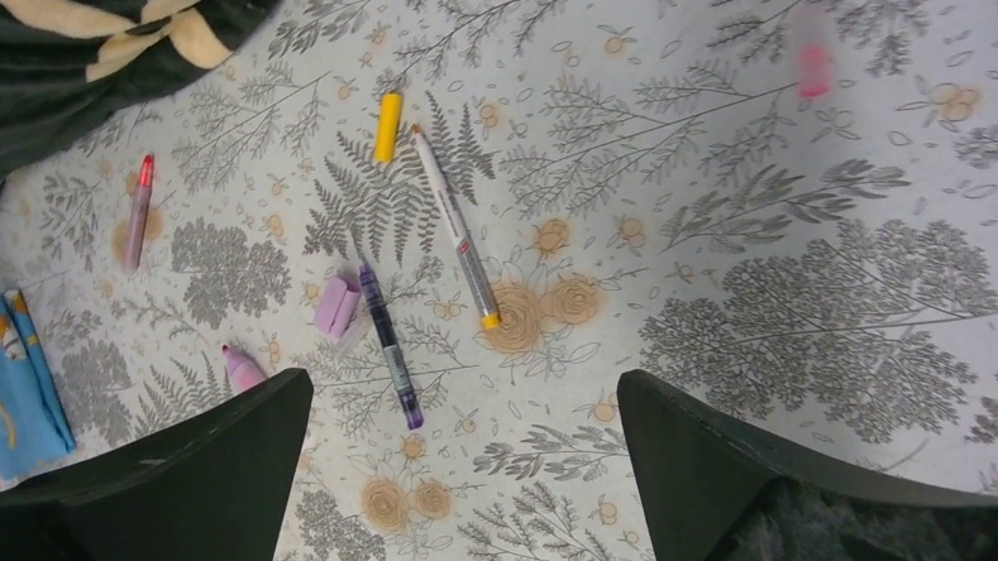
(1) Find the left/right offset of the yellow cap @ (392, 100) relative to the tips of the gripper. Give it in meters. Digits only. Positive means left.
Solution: +0.046
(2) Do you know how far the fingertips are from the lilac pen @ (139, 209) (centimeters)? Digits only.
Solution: 42.6
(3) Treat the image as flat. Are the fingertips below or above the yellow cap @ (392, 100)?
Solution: below
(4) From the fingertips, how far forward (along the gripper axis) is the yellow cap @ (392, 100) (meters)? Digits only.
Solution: 0.236
